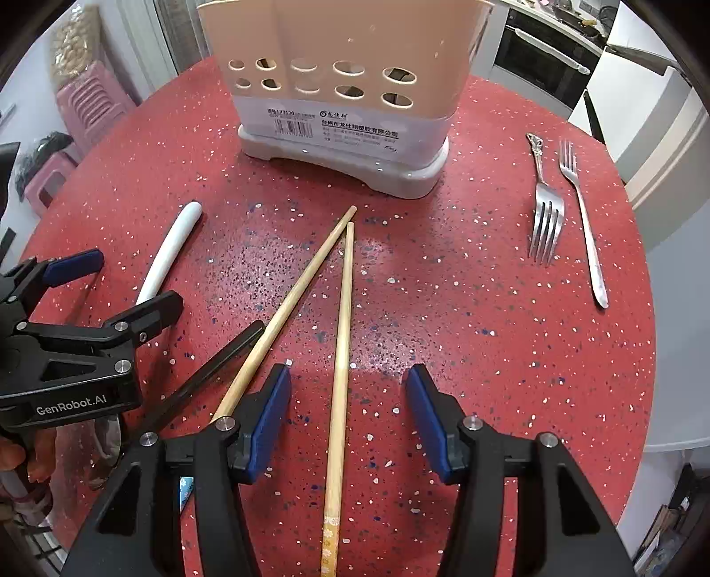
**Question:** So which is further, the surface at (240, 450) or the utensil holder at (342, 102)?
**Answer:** The utensil holder at (342, 102).

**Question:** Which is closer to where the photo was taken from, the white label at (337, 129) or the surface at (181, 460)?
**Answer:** The surface at (181, 460).

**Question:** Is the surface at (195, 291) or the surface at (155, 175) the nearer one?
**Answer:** The surface at (195, 291).

